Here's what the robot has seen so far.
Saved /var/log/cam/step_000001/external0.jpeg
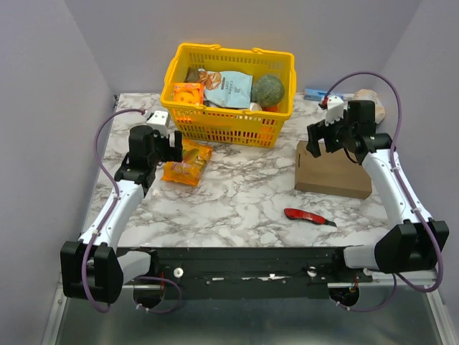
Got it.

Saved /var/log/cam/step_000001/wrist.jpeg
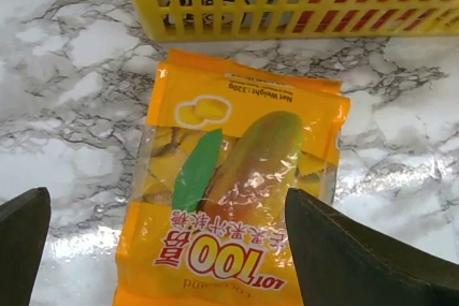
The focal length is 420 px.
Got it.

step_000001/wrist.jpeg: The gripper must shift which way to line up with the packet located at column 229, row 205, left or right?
The packet located at column 229, row 205 lies to the gripper's right.

